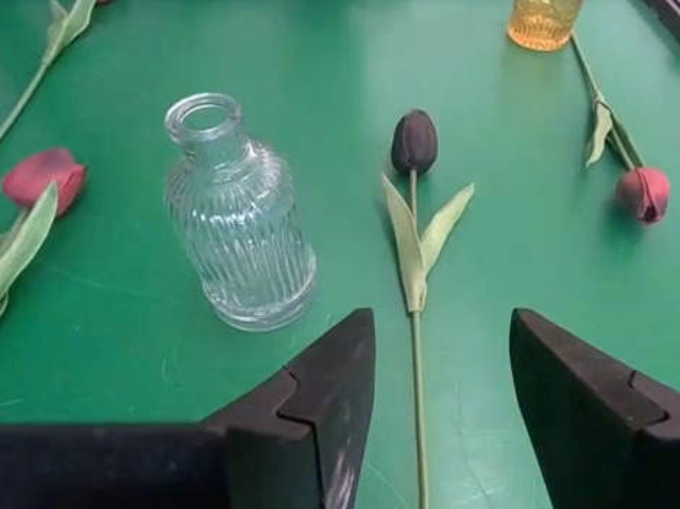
The TCP must translate sideways to align with the red flower at (51, 167), by 0.23 metres to the left.
Depth-wise, along the approach, the red flower at (51, 167) lies in front of the fingers by 0.20 metres.
